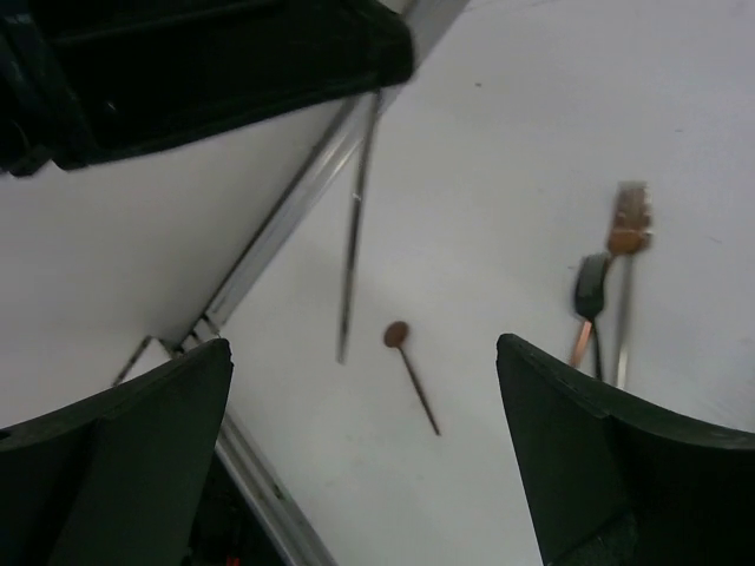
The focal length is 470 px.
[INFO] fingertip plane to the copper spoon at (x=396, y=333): 191 millimetres.
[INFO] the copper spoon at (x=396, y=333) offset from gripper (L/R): 24 millimetres right.
